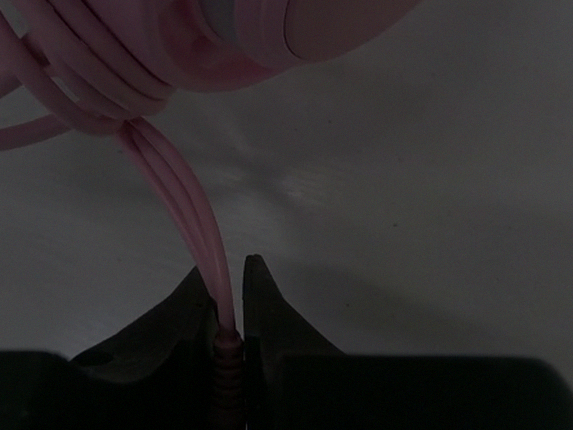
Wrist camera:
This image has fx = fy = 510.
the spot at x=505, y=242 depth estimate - 19.8 cm.
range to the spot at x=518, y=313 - 19.8 cm.
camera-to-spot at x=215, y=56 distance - 10.5 cm.
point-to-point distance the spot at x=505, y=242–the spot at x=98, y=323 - 17.0 cm.
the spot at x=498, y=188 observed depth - 19.8 cm.
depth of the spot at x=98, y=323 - 21.6 cm.
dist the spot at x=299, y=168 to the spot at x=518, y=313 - 10.0 cm.
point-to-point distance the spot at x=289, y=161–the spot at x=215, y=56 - 10.3 cm.
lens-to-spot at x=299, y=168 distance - 20.6 cm.
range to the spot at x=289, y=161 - 20.6 cm.
